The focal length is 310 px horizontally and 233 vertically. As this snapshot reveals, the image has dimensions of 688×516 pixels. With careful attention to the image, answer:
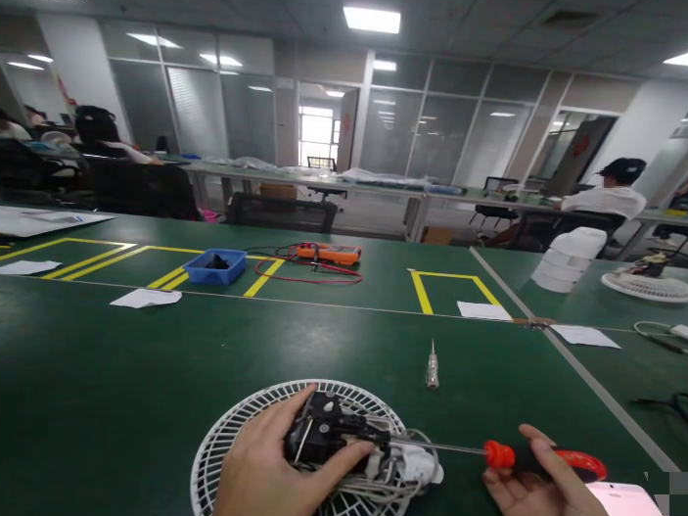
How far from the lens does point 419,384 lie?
0.42 meters

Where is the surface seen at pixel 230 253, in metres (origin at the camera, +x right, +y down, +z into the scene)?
(-0.280, -0.008, 0.796)

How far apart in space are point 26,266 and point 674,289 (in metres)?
1.61

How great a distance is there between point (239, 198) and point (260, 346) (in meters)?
0.98

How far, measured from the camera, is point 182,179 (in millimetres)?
2215

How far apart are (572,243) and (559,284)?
14.5cm

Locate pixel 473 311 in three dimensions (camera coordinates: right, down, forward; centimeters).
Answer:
(28.2, 15.7, 63.9)

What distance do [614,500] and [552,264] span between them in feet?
2.26

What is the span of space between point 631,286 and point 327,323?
0.89 meters

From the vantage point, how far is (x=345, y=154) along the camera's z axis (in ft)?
21.48

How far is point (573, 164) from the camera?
5.76 m

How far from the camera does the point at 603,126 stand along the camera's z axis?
532.0cm

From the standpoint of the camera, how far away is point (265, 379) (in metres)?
0.43

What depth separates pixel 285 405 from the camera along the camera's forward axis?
0.819 ft

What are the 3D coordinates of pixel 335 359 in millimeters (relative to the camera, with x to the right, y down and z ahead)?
(-13, 216, 471)

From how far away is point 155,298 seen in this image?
2.014ft

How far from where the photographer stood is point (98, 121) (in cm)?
258.6
